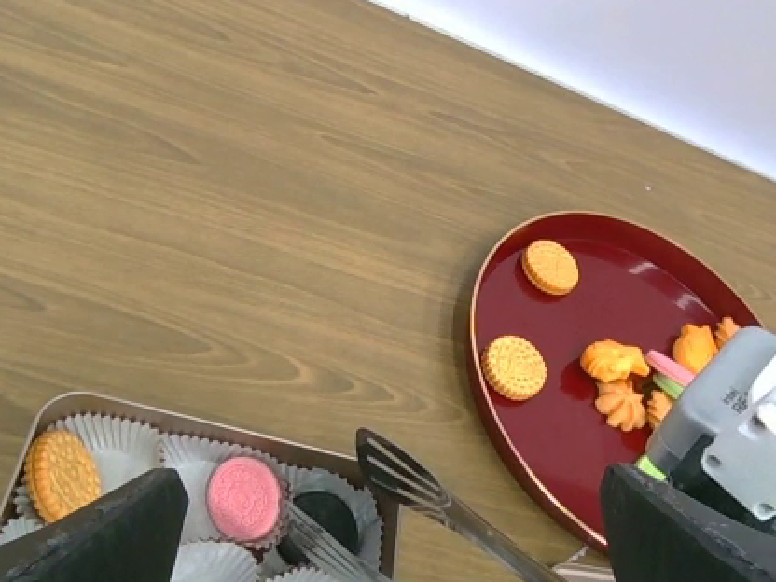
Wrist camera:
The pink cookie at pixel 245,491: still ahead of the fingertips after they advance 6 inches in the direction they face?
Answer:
no
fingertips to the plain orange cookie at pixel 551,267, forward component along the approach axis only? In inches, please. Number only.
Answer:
14.0
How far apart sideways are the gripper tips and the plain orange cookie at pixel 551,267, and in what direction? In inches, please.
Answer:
4.8 to the right
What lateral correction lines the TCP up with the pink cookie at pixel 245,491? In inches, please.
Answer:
3.0 to the left
